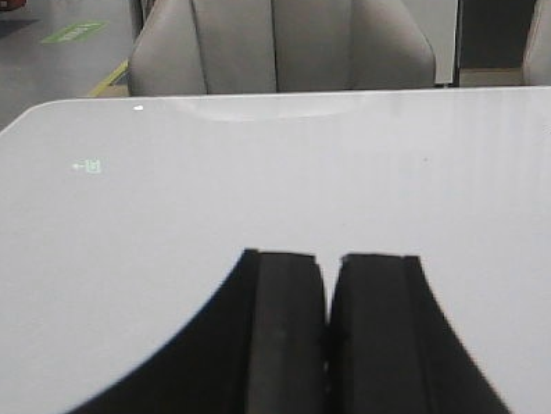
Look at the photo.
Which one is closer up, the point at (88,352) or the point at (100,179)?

That's the point at (88,352).

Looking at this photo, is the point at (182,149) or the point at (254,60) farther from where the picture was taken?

That would be the point at (254,60).

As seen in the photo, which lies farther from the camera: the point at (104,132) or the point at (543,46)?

The point at (543,46) lies farther out.

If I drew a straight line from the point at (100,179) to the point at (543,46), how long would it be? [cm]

My estimate is 66.6 cm.

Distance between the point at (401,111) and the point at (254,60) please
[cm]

That's roughly 40.2 cm.

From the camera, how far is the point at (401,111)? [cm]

Its depth is about 80.6 cm.

